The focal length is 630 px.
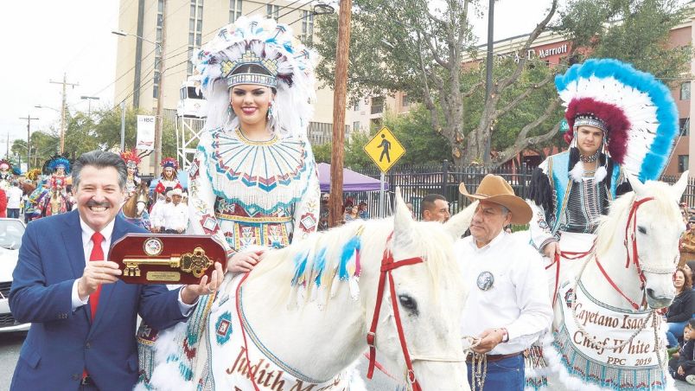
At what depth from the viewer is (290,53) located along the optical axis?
3.88m

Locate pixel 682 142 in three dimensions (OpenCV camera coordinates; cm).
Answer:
(1814, -288, 3412)

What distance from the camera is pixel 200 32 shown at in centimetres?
7912

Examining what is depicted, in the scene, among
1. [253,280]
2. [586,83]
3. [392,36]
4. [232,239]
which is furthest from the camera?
[392,36]

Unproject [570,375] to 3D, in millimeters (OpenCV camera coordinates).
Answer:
(1658, 1337, 4676)

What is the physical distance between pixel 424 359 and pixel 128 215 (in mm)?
11792

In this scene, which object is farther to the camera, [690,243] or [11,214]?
[11,214]

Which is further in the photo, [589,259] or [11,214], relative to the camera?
[11,214]

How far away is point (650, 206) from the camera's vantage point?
4.41 m

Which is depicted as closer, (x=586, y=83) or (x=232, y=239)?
(x=232, y=239)

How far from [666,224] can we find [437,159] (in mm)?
33782

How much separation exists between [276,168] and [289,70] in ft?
2.28

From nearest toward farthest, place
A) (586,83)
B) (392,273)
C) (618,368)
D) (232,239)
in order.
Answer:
(392,273)
(232,239)
(618,368)
(586,83)

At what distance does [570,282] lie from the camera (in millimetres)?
4961

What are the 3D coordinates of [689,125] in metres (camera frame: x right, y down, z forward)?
(17.94, -3.65, 33.06)

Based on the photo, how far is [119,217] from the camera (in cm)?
304

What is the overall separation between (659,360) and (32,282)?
4.10 metres

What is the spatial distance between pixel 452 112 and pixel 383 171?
1295cm

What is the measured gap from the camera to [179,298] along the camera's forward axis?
2.88 metres

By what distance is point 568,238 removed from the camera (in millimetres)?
5434

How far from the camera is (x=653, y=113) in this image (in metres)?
5.47

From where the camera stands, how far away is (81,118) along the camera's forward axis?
55.8 metres

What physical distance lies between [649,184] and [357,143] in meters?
43.0
